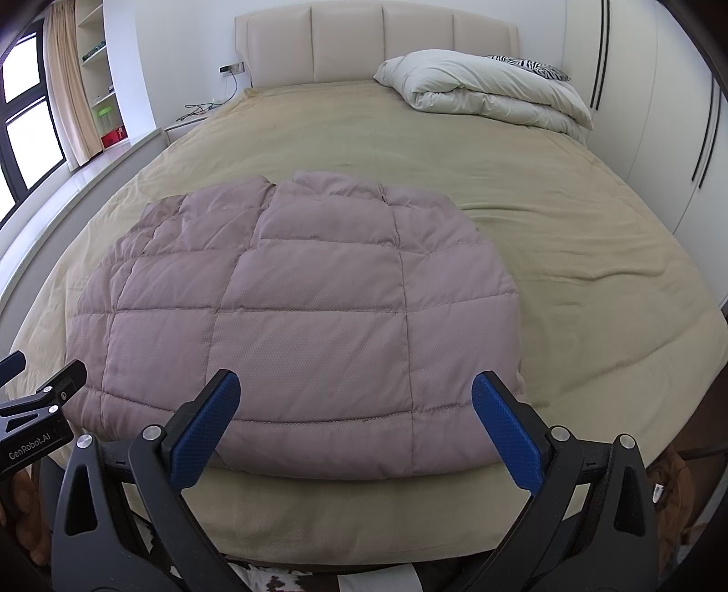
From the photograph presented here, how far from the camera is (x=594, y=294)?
318 millimetres

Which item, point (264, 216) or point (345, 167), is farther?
point (345, 167)

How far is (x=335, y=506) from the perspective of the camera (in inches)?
7.31

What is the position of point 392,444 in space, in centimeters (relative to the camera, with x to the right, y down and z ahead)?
(2.4, 10.0, 17.8)

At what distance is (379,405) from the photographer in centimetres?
18.4

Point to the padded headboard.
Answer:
(378,46)

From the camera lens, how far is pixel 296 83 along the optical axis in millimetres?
1443

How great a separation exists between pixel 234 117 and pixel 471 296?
1273 mm

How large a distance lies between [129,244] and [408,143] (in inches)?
25.63

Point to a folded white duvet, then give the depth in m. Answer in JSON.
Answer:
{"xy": [482, 91], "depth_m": 0.813}

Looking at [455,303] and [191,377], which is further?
[455,303]

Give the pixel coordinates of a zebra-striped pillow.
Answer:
[528,64]

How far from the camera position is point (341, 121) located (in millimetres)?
789

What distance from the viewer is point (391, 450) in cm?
17.8

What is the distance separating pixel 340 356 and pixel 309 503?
0.129 meters

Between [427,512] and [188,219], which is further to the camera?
[188,219]

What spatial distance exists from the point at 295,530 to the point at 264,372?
13.7 centimetres

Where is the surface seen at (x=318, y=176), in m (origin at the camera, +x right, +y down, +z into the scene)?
(-0.049, -0.152, 0.331)

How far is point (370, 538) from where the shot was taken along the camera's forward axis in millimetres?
167

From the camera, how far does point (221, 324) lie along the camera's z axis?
20.5 cm
